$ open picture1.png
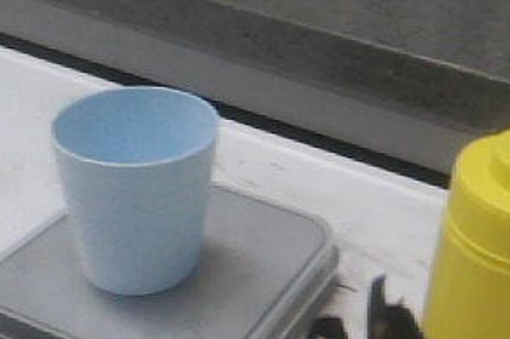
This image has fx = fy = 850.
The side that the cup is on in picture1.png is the left.
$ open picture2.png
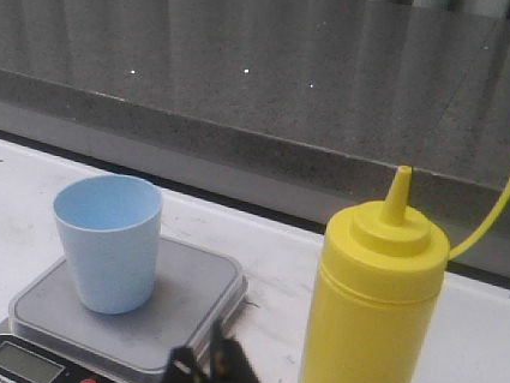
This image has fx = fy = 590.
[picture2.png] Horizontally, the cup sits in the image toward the left.
